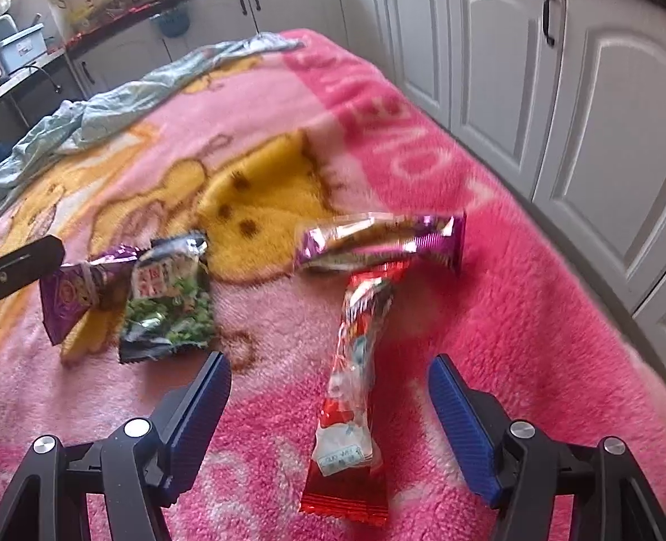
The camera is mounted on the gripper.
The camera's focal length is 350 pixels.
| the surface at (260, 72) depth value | 396mm |
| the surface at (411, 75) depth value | 1112mm |
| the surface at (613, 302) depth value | 603mm |
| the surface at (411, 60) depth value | 1057mm |
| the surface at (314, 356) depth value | 148mm |
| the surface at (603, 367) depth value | 113mm |
